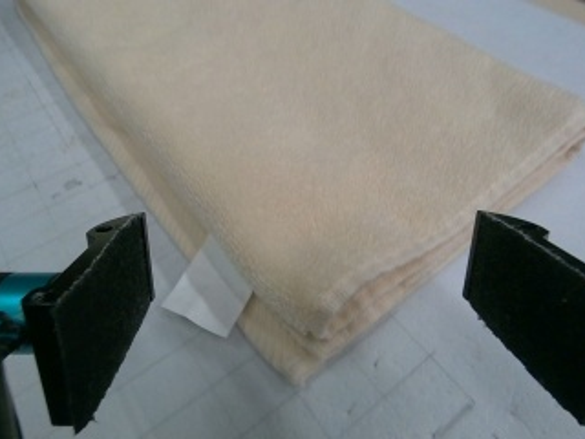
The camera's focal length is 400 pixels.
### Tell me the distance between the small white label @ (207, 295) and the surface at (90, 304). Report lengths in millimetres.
80 millimetres.

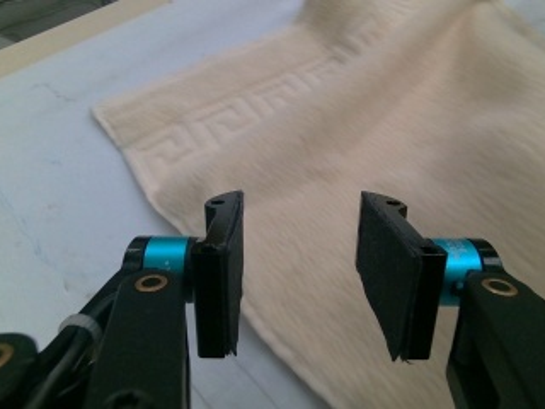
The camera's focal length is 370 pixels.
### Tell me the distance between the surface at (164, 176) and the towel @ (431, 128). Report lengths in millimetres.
174 millimetres.

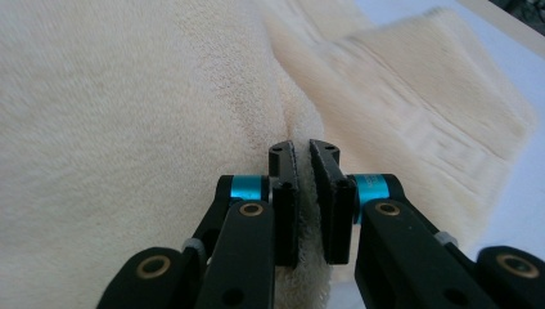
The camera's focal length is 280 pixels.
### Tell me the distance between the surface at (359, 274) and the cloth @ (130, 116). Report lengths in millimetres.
122 millimetres.

